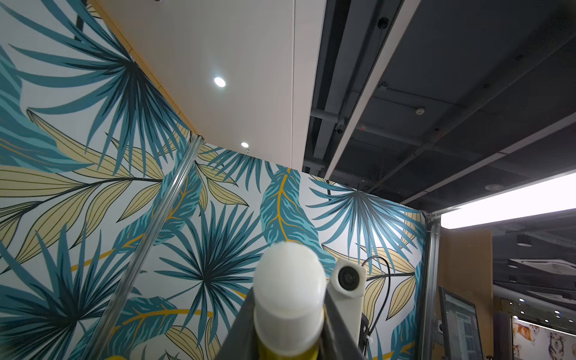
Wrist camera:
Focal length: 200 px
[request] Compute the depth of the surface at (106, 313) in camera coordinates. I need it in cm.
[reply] The depth is 68 cm.
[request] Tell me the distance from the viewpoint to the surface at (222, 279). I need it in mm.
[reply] Roughly 733 mm from the viewpoint.
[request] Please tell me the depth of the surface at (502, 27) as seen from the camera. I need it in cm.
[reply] 191 cm, roughly.
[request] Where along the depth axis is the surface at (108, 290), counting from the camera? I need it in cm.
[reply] Estimated at 67 cm.
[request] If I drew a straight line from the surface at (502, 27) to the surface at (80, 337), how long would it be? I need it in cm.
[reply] Roughly 348 cm.
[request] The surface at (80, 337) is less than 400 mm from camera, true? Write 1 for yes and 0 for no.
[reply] 0
